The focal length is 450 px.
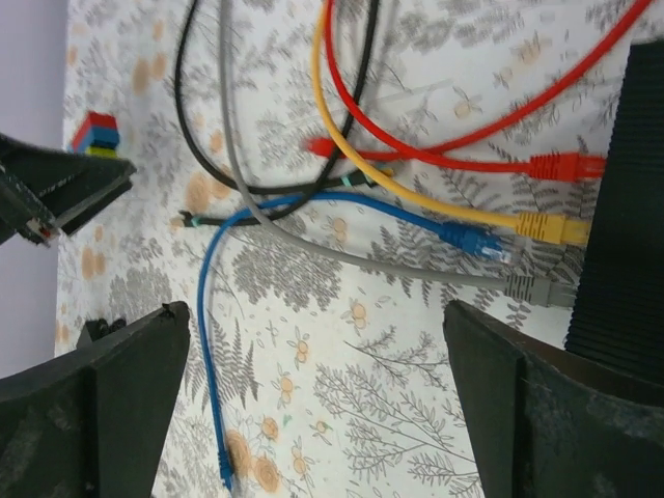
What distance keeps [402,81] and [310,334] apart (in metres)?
0.183

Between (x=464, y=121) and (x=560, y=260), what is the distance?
9.1 centimetres

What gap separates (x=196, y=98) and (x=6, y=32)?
0.474m

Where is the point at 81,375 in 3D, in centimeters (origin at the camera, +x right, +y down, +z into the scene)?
(-4.8, 2.4, 8.4)

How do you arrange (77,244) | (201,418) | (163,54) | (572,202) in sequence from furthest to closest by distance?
1. (77,244)
2. (163,54)
3. (201,418)
4. (572,202)

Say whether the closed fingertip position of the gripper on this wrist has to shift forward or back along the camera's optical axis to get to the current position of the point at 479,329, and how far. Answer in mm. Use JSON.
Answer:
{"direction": "back", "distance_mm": 30}

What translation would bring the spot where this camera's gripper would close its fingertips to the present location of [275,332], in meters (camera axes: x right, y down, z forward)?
(-0.040, 0.046, 0.204)

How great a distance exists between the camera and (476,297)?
0.249 metres

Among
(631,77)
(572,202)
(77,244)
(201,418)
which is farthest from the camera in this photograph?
(77,244)

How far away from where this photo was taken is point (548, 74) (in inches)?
8.82

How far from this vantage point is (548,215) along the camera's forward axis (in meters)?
0.209

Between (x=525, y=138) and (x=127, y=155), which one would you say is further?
(x=127, y=155)

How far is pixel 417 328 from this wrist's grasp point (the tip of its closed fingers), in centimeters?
13.8

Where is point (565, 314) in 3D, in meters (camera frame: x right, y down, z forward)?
(0.113, 0.032, 0.219)

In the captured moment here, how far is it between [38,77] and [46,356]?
1.554 ft

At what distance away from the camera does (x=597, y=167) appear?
0.201m

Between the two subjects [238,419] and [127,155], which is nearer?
[238,419]

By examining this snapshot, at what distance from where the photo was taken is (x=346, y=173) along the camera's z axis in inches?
12.07

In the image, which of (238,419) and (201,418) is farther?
(201,418)

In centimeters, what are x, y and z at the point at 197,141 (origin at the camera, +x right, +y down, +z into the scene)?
(-12.8, -10.2, 42.4)

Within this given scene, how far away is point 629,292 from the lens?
180 millimetres

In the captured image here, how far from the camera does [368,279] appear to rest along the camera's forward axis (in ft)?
0.969

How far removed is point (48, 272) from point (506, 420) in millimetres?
843

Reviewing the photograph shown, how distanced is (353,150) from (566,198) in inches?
4.80

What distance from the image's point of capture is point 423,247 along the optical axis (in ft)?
0.883

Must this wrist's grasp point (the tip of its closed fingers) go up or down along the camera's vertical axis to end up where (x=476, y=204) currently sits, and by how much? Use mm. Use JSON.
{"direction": "up", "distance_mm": 44}

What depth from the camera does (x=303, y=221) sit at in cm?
33.4
